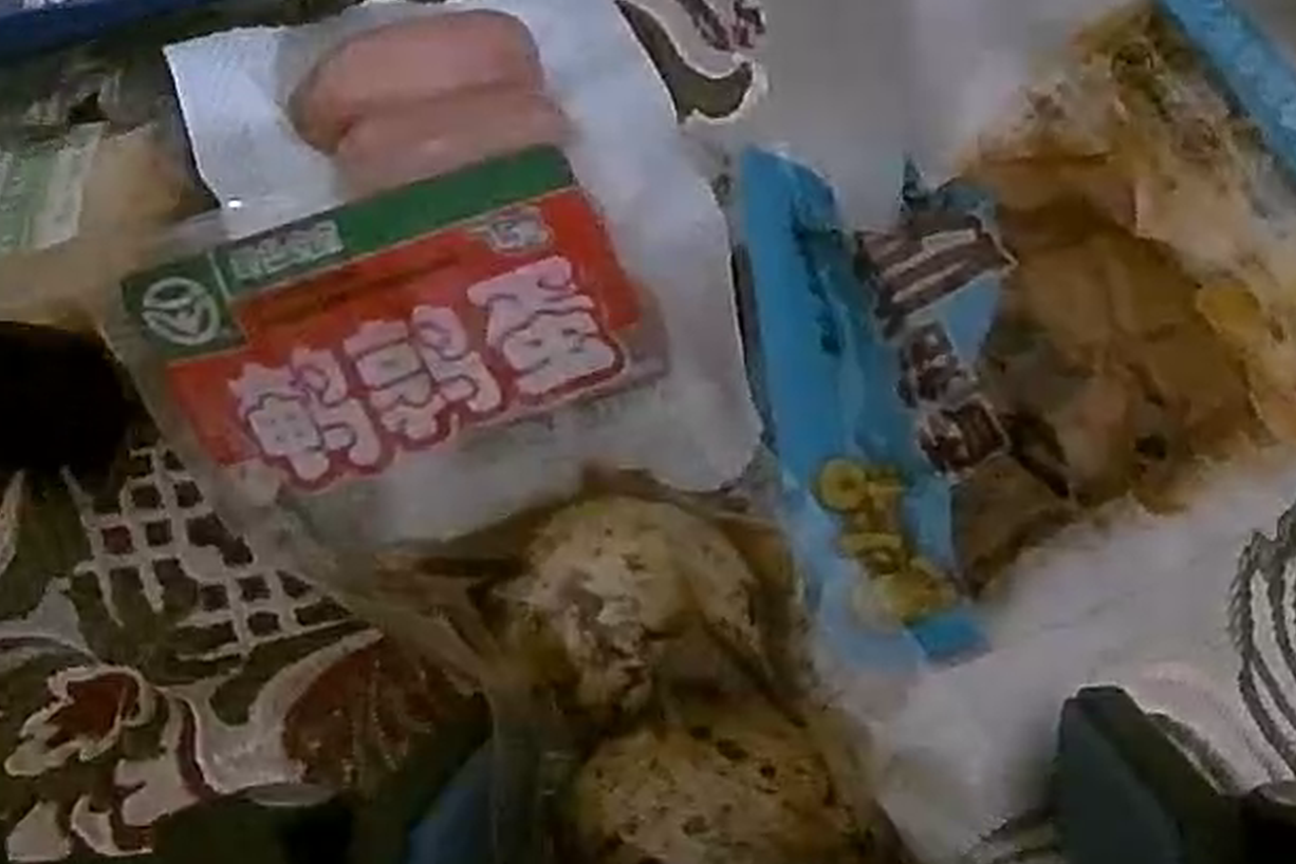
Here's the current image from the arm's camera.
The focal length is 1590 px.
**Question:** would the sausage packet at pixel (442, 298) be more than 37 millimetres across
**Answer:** Yes.

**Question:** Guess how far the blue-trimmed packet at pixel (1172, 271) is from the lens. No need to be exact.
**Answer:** 190 millimetres from the camera.

